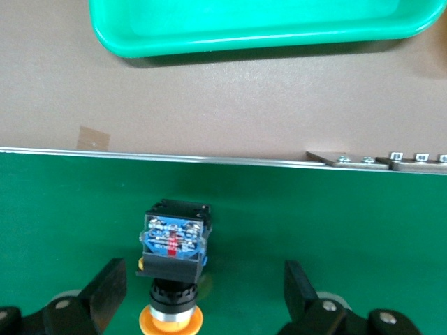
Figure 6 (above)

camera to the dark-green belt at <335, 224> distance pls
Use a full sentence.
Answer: The distance between the lens and the dark-green belt at <335, 224> is 6.6in.
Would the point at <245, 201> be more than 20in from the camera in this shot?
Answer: No.
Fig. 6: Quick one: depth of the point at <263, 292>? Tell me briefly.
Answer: The depth of the point at <263, 292> is 7.1in.
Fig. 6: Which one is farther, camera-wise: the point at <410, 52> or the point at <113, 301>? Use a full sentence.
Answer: Between the point at <410, 52> and the point at <113, 301>, the one lying at greater depth is the point at <410, 52>.
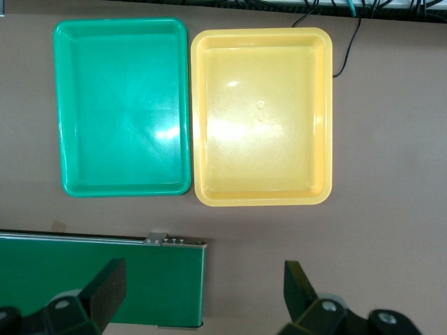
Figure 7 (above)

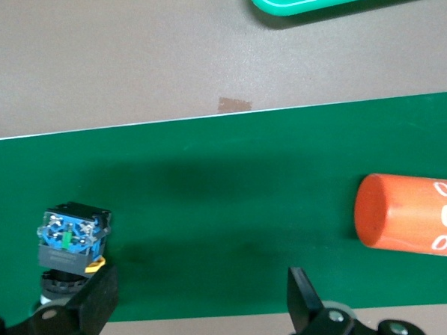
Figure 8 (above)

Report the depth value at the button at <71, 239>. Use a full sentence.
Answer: The distance from the camera to the button at <71, 239> comes out to 7.4in.
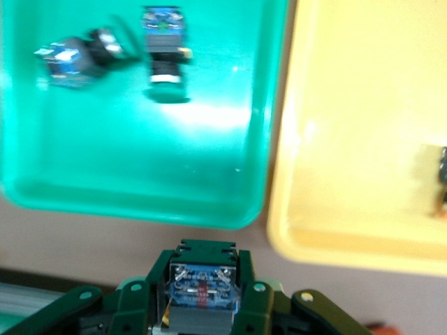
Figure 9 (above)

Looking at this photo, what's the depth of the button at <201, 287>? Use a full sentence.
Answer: The button at <201, 287> has a depth from the camera of 5.2in.
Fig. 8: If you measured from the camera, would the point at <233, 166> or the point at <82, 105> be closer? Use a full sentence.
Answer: Comparing how far the point at <233, 166> and the point at <82, 105> are from the camera, the nearer is the point at <233, 166>.
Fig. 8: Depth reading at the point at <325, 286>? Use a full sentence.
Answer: In camera coordinates, the point at <325, 286> has a depth of 8.2in.
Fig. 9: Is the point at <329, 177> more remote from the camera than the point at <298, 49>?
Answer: Yes.
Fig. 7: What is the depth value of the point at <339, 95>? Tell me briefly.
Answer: The point at <339, 95> is at a depth of 21.1in.
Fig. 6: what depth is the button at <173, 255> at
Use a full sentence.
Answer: The distance between the lens and the button at <173, 255> is 5.7in.
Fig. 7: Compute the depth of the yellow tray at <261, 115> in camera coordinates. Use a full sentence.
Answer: In camera coordinates, the yellow tray at <261, 115> has a depth of 21.1in.
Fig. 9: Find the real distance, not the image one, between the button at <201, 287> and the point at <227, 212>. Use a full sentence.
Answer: The Euclidean distance from the button at <201, 287> to the point at <227, 212> measures 5.5in.
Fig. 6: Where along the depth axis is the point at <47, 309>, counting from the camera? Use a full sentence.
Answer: From where the picture was taken, the point at <47, 309> is about 4.0in away.
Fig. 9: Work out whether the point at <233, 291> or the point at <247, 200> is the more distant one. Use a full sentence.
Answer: From the camera's viewpoint, the farther of the point at <233, 291> and the point at <247, 200> is the point at <247, 200>.
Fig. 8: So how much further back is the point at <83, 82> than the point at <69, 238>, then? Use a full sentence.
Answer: Taking the point at <69, 238> as the reference, the point at <83, 82> is farther away by 3.0in.
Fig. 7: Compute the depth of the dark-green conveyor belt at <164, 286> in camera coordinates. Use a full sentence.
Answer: Seen from the camera, the dark-green conveyor belt at <164, 286> lies at a depth of 19.3in.
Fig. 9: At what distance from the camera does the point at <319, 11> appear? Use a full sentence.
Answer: The distance between the lens and the point at <319, 11> is 10.3in.
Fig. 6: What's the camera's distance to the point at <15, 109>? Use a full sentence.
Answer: The distance from the camera to the point at <15, 109> comes out to 9.8in.
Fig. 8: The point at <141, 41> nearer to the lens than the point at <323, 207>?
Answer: No.
